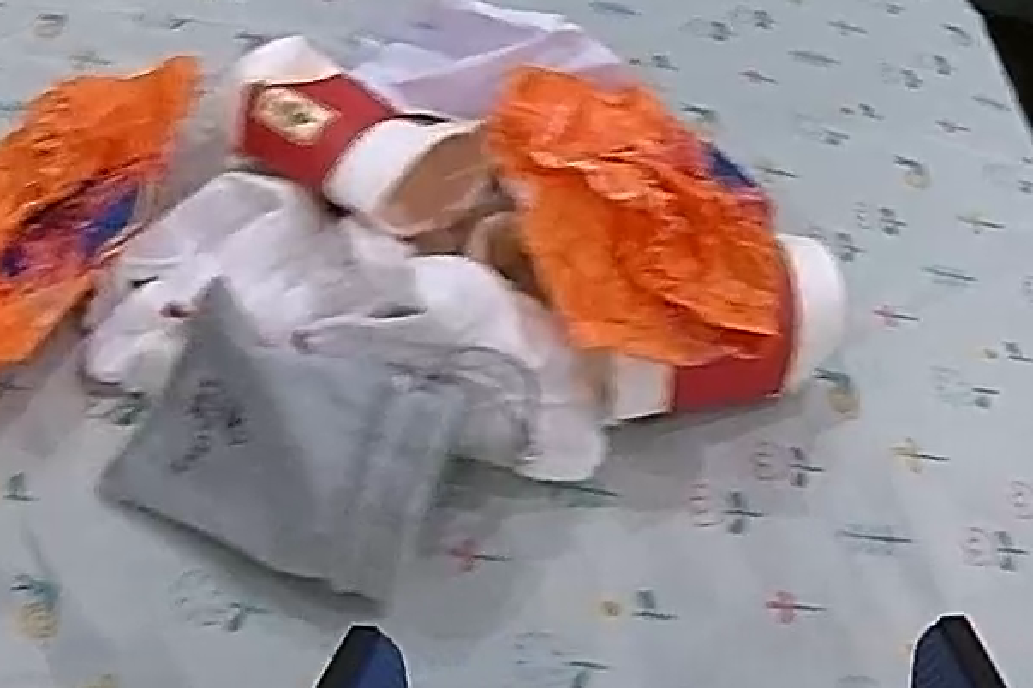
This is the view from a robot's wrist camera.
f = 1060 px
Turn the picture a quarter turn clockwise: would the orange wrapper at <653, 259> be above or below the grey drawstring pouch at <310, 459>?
Below.
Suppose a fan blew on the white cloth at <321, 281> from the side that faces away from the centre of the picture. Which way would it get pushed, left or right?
Right.
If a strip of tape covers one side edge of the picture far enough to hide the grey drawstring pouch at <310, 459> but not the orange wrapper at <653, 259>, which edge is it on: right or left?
Left.
